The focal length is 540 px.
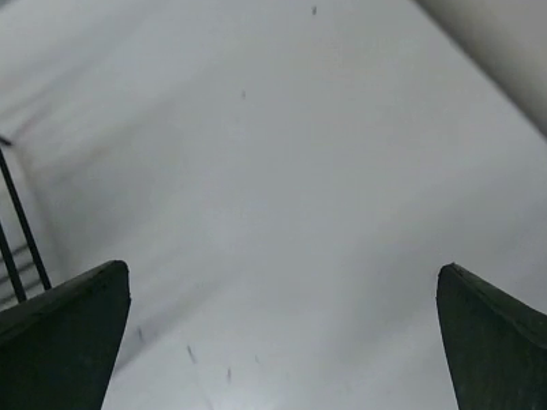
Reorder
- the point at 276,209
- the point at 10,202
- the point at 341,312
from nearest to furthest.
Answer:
the point at 341,312, the point at 276,209, the point at 10,202

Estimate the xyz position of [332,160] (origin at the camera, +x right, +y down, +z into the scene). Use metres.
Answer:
(0.041, -0.031, 0.366)

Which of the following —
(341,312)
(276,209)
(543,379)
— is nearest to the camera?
(543,379)

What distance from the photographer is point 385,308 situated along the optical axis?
33.2cm

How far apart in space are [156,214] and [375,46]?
0.198 m

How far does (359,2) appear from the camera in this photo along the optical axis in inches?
15.66

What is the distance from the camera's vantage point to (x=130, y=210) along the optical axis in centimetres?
38.3

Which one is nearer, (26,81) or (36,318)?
(36,318)

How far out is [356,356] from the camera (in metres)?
0.327

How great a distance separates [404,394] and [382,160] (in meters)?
0.150

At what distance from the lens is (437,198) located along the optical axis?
1.132ft

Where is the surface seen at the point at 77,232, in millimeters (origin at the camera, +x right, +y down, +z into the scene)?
(-138, 19, 385)

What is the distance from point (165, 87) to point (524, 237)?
0.896 feet

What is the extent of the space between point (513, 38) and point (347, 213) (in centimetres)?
15.4

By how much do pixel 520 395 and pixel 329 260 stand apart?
0.258 metres

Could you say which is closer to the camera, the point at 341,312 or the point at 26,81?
the point at 341,312

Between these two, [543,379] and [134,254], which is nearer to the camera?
[543,379]

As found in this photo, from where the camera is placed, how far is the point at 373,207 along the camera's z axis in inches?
13.82

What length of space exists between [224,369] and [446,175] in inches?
7.52

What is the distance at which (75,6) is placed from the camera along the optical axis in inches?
17.45

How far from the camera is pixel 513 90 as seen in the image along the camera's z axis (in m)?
0.364

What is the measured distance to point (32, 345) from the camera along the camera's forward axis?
10.0cm

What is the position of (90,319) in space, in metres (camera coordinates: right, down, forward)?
(-0.042, 0.027, 0.126)
